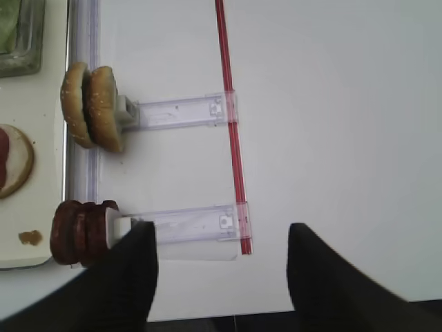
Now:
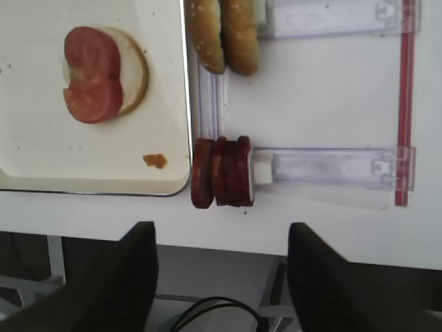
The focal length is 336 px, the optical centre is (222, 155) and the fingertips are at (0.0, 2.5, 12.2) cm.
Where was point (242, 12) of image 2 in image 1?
[101, 97]
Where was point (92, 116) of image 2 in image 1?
out of view
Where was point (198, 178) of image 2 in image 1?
[58, 228]
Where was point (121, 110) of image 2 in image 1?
[3, 190]
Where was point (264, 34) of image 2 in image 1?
[131, 125]
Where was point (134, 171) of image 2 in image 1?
[8, 251]
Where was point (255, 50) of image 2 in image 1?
[111, 124]
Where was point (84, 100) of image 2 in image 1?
out of view
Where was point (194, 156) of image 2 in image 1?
[57, 212]
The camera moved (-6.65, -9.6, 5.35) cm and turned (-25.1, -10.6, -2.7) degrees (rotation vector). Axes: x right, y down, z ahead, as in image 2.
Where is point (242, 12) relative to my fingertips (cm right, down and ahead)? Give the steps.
In image 1: (101, 97)
Lens distortion: small
Without the rotation = (101, 97) rotated by (25.1, 10.6, 2.7) degrees = (159, -77)
Parallax in y = -77 - 12 = -89 px
Pixels from centre = -77 - 155 = -232 px
Depth = (focal length * move down - pixels from centre * move ahead) / parallax = (336 * (-9.6) - (-232) * 5.35) / (-89) = (-3225.6 - (-1241.2)) / (-89) = -1984.4 / (-89) = 22.3 cm
Right of the camera = (x - centre x) * depth / focal length = (242 - 222) * 22.3 / 336 = 1.3 cm
Down from the camera = (y - centre y) * depth / focal length = (12 - 155) * 22.3 / 336 = -9.5 cm
From the fingertips = (right, down, depth) - fingertips = (1.3, -9.5, 22.3) - (0.0, 2.5, 12.2) = (1.3, -12.0, 10.1) cm
Is that point where the fingertips would close? no
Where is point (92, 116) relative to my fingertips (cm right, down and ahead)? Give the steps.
In image 1: out of view, so can't triangulate
Depth by eye ≈ 32.8 cm
Right of the camera = (x - centre x) * depth / focal length = (92 - 222) * 32.8 / 336 = -12.7 cm
Down from the camera = (y - centre y) * depth / focal length = (116 - 155) * 32.8 / 336 = -3.8 cm
From the fingertips = (right, down, depth) - fingertips = (-12.7, -3.8, 32.8) - (0.0, 2.5, 12.2) = (-12.7, -6.3, 20.6) cm
Is that point where the fingertips would close? no
